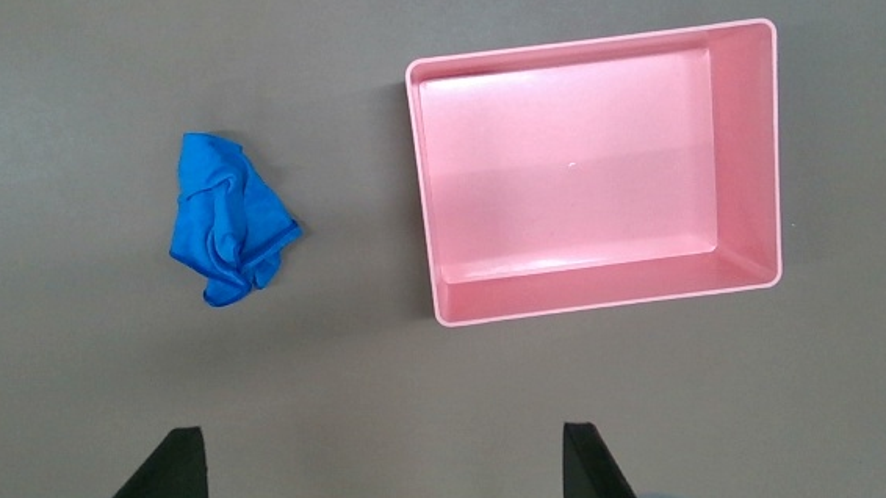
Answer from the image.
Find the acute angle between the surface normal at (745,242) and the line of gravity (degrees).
82°
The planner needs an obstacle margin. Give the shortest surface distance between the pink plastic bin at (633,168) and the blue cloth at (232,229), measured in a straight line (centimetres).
12.4 centimeters
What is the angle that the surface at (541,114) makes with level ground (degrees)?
1°
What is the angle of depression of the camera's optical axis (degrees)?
77°
